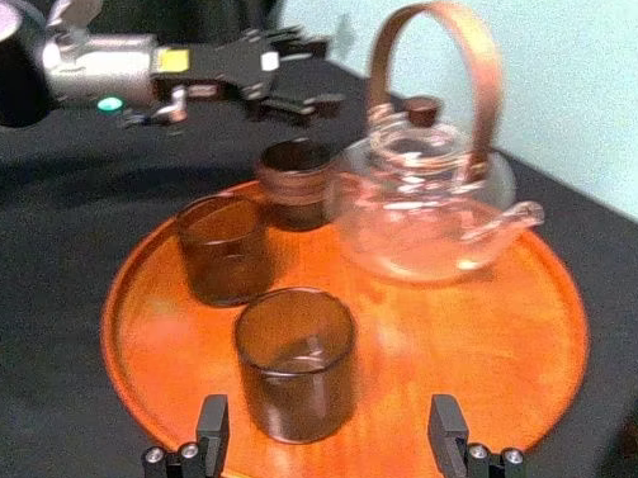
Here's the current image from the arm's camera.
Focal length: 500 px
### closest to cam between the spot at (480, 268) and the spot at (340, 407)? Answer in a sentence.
Out of the spot at (480, 268) and the spot at (340, 407), closest to the camera is the spot at (340, 407).

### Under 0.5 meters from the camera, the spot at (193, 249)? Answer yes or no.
yes

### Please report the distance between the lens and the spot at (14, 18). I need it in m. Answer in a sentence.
From where the picture was taken, the spot at (14, 18) is about 0.378 meters away.

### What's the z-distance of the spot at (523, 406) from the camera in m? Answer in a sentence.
Seen from the camera, the spot at (523, 406) lies at a depth of 0.282 meters.

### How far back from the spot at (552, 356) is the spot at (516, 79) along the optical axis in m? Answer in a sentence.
From the camera, the spot at (516, 79) is more distant than the spot at (552, 356) by 0.244 meters.

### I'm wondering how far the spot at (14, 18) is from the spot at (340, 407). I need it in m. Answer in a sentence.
The estimated distance from the spot at (14, 18) to the spot at (340, 407) is 0.370 meters.

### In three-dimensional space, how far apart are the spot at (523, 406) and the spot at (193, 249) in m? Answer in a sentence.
The direct distance between the spot at (523, 406) and the spot at (193, 249) works out to 0.228 meters.

